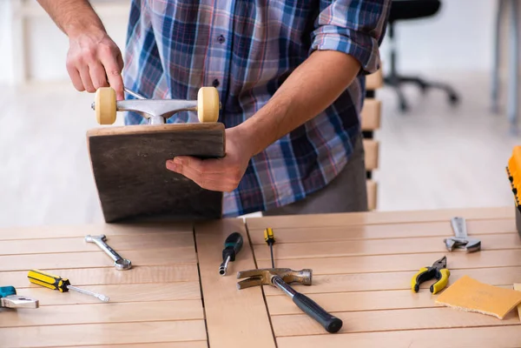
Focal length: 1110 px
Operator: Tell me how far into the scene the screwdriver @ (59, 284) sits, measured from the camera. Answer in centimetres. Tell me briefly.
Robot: The estimated depth of the screwdriver @ (59, 284) from the camera is 176.3 cm.
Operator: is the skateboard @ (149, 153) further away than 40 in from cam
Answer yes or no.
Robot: Yes.
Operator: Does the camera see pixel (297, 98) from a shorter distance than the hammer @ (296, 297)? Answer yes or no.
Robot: No.
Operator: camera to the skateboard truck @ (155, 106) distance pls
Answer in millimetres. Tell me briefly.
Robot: The distance from the camera to the skateboard truck @ (155, 106) is 1786 mm.
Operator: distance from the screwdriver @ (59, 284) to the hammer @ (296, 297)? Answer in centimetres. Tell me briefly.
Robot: The hammer @ (296, 297) lies at a distance from the screwdriver @ (59, 284) of about 37.6 cm.
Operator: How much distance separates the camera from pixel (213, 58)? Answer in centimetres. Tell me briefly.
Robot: The camera is separated from pixel (213, 58) by 221.4 cm.
